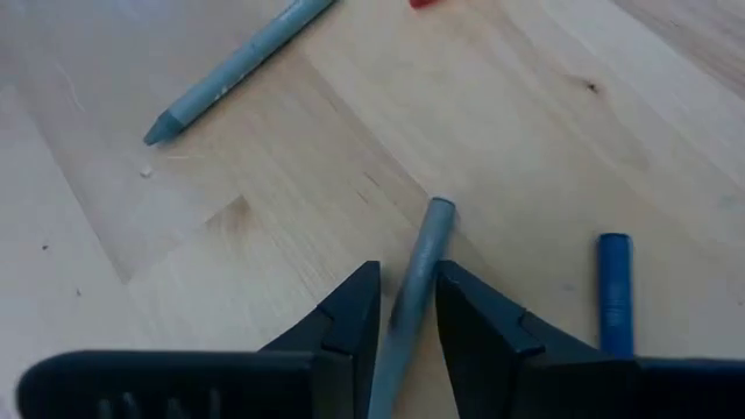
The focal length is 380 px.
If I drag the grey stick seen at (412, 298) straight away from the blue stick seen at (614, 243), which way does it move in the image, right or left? left
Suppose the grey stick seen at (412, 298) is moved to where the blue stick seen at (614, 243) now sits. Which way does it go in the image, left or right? right
